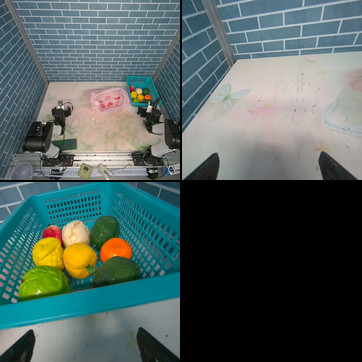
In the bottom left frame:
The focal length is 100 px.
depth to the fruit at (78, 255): 17 cm
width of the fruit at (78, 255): 6 cm
